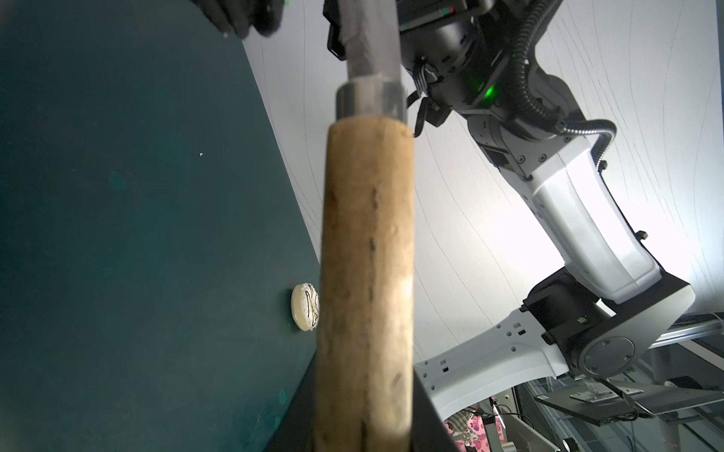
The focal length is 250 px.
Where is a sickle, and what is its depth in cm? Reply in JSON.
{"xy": [367, 274], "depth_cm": 5.2}
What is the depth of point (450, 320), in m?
0.65
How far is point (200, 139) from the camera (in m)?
0.29
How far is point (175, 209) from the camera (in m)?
0.23
